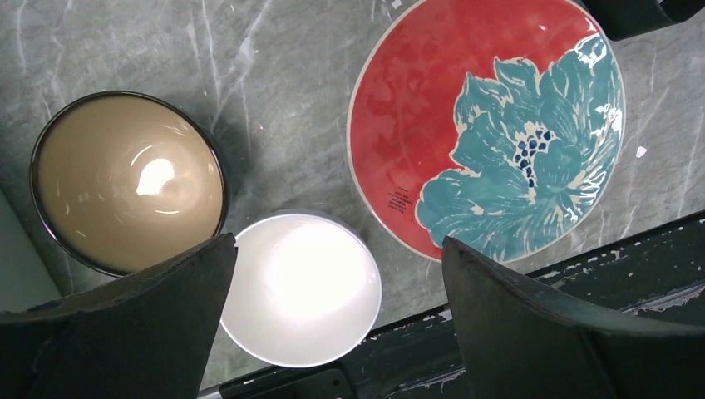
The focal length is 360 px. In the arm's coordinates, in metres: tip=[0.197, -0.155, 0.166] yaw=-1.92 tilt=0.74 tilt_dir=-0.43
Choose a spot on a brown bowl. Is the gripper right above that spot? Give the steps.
Brown bowl: pixel (130, 197)
Spot straight below the gripper: (331, 193)
Offset right in the image ≈ -0.155 m
Offset up in the image ≈ 0.000 m
Image right, in the arm's axes = (cos(yaw), sin(yaw)) = (cos(-1.92), sin(-1.92)) = (-0.342, -0.940)
Image up, in the arm's axes = (-sin(yaw), cos(yaw)) = (0.940, -0.342)
Move = offset right × image right + offset up × image up = -0.155 × (-0.342, -0.940) + 0.000 × (0.940, -0.342) = (0.053, 0.146) m
Target = tip + move = (0.197, -0.155) + (0.053, 0.146) = (0.250, -0.009) m
Distance to move = √(0.053² + 0.146²) = 0.155 m
Lined up (within 0.02 m)? 0.155 ≥ 0.02, so no
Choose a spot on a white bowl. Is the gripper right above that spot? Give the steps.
White bowl: pixel (304, 297)
Spot straight below the gripper: (331, 193)
Offset right in the image ≈ -0.023 m
Offset up in the image ≈ -0.086 m
Image right, in the arm's axes = (cos(yaw), sin(yaw)) = (cos(-1.92), sin(-1.92)) = (-0.342, -0.940)
Image up, in the arm's axes = (-sin(yaw), cos(yaw)) = (0.940, -0.342)
Move = offset right × image right + offset up × image up = -0.023 × (-0.342, -0.940) + (-0.086) × (0.940, -0.342) = (-0.073, 0.051) m
Target = tip + move = (0.197, -0.155) + (-0.073, 0.051) = (0.124, -0.104) m
Distance to move = √((-0.073)² + 0.051²) = 0.089 m
Lined up (within 0.02 m)? 0.089 ≥ 0.02, so no
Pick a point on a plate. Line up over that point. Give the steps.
Plate: pixel (485, 115)
Spot straight below the gripper: (331, 193)
Offset right in the image ≈ 0.122 m
Offset up in the image ≈ 0.065 m
Image right, in the arm's axes = (cos(yaw), sin(yaw)) = (cos(-1.92), sin(-1.92)) = (-0.342, -0.940)
Image up, in the arm's axes = (-sin(yaw), cos(yaw)) = (0.940, -0.342)
Move = offset right × image right + offset up × image up = 0.122 × (-0.342, -0.940) + 0.065 × (0.940, -0.342) = (0.019, -0.137) m
Target = tip + move = (0.197, -0.155) + (0.019, -0.137) = (0.216, -0.292) m
Distance to move = √(0.019² + (-0.137)²) = 0.138 m
Lined up before moving (within 0.02 m)? 0.138 ≥ 0.02, so no
